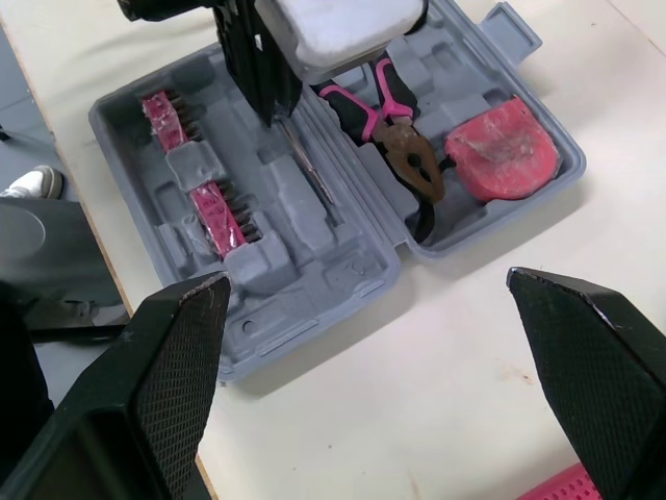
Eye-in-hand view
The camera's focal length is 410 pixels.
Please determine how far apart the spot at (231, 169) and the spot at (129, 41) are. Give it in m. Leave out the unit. 0.150
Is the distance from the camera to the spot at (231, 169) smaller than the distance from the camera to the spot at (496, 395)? No
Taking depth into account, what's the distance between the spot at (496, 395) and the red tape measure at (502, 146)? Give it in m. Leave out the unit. 0.141
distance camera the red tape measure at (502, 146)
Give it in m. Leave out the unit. 0.237
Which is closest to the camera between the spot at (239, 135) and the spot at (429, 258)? spot at (429, 258)
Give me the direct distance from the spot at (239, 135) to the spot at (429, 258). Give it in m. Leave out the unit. 0.144
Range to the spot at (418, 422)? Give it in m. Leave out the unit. 0.213
